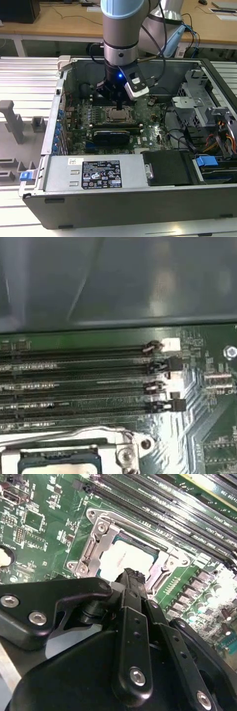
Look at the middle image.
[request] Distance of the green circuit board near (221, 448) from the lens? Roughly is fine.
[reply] About 22 cm from the camera.
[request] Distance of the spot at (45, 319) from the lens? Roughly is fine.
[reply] About 19 cm from the camera.
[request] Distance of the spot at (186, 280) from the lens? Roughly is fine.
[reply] About 16 cm from the camera.
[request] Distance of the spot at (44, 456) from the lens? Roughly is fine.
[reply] About 19 cm from the camera.
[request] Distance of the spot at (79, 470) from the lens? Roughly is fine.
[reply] About 19 cm from the camera.
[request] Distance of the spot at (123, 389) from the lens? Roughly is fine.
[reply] About 21 cm from the camera.
